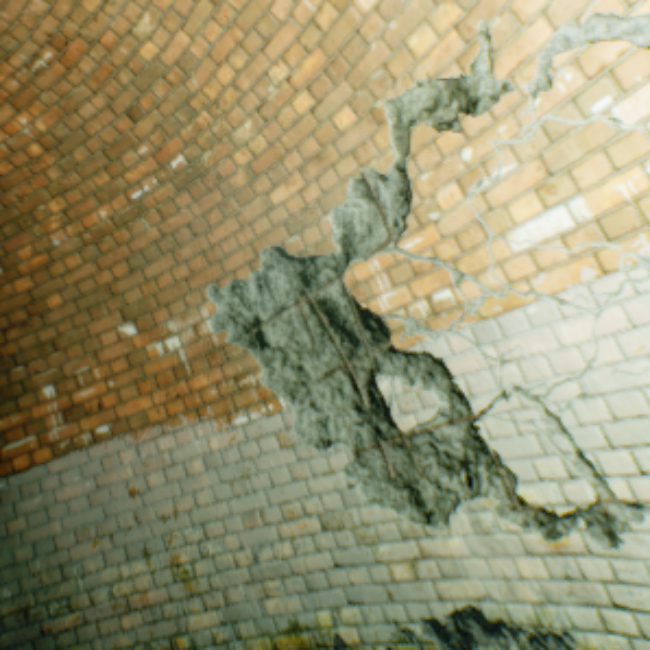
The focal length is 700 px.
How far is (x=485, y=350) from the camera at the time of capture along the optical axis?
311 cm

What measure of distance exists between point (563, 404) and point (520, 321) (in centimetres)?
33

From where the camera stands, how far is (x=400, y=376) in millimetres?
3507

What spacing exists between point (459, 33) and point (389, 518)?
2.34 meters

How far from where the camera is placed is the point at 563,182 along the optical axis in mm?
2511

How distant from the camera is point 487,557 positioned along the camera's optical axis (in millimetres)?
3406

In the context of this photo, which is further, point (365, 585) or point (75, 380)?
point (75, 380)

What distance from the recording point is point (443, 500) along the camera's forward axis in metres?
3.51

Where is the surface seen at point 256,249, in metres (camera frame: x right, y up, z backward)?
(-0.40, 0.43, -3.89)

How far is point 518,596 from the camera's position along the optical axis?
3337 mm

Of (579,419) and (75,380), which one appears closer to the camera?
(579,419)

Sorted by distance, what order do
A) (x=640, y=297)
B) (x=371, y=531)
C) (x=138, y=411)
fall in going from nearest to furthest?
(x=640, y=297)
(x=371, y=531)
(x=138, y=411)

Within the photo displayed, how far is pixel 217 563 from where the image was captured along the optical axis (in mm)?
4371

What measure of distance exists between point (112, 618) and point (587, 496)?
306 centimetres

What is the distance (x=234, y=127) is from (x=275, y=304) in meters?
1.00

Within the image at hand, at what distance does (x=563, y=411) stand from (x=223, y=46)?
217 cm

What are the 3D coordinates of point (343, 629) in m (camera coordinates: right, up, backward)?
(0.05, -1.55, -4.05)

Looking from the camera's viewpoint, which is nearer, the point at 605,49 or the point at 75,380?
the point at 605,49

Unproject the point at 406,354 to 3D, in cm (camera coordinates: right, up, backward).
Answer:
(35, -11, -344)

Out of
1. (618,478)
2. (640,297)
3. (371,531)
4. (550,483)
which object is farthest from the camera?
(371,531)

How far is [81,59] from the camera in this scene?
3.49m

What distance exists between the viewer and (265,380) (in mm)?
4094

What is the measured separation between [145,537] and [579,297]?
3.09 metres
